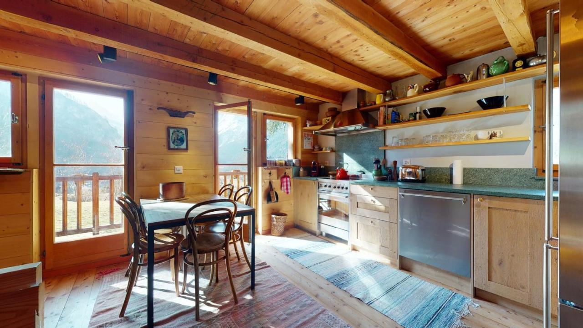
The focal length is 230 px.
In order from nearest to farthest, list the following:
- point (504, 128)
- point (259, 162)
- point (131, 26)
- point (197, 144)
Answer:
point (131, 26), point (504, 128), point (197, 144), point (259, 162)

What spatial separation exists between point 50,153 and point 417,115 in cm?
424

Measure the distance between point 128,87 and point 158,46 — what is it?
88cm

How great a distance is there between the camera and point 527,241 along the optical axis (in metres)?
1.76

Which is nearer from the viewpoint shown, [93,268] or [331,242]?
[93,268]

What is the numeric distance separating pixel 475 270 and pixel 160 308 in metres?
2.71

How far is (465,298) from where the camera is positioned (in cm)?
203

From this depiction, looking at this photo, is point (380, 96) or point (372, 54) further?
point (380, 96)

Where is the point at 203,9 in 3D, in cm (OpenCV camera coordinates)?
(-66, -116, 171)

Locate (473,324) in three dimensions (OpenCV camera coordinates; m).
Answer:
(1.36, 1.20, 1.70)

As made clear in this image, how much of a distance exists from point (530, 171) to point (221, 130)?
11.8 feet

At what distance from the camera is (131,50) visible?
2121 mm

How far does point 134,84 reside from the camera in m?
2.72

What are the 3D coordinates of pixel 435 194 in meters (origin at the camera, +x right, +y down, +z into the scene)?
(1.42, 0.30, 2.24)

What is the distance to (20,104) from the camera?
2.25 m

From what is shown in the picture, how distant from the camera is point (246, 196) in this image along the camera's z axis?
3.79 metres

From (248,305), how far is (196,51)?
2517 millimetres

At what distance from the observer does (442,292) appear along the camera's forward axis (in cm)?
212

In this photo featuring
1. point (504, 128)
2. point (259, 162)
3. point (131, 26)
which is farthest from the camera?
point (259, 162)

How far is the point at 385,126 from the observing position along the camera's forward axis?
3213 millimetres

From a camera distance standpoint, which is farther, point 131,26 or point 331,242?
point 331,242

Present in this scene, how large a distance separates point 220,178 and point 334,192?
191 centimetres

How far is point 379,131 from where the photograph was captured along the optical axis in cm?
346
